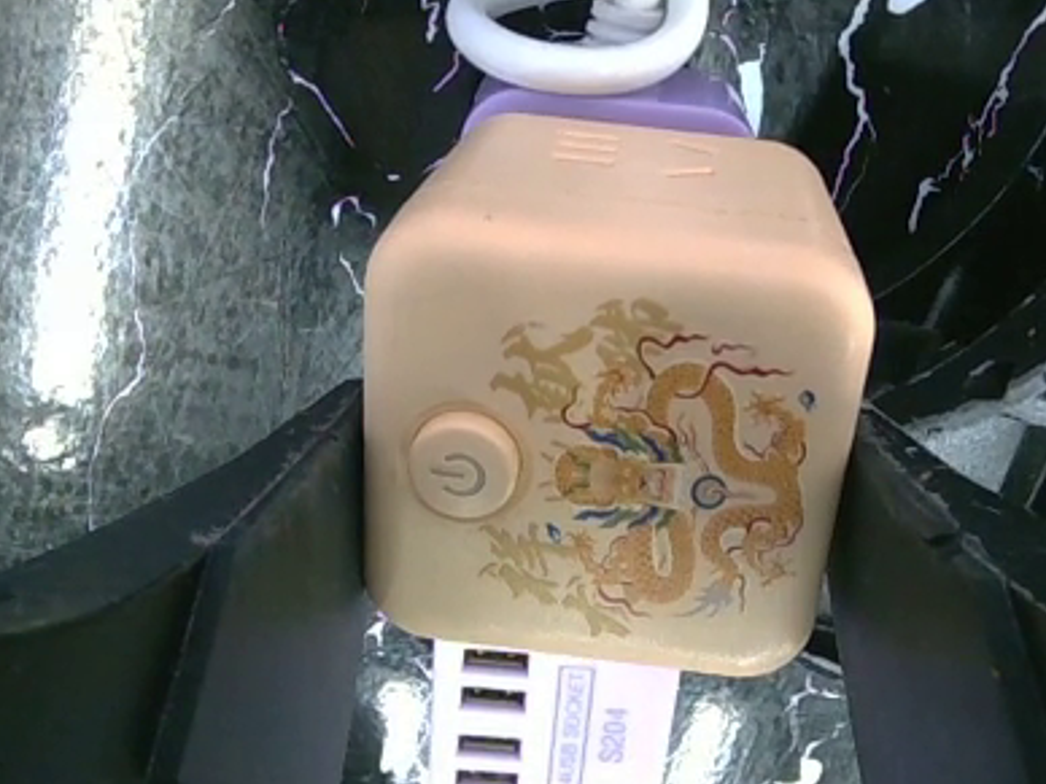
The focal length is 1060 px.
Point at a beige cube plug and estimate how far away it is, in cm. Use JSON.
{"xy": [618, 321], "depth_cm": 11.2}
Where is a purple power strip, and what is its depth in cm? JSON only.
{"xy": [688, 103], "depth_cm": 17.4}
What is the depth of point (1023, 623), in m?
0.076
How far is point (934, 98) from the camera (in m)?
0.224
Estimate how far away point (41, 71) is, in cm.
17.8
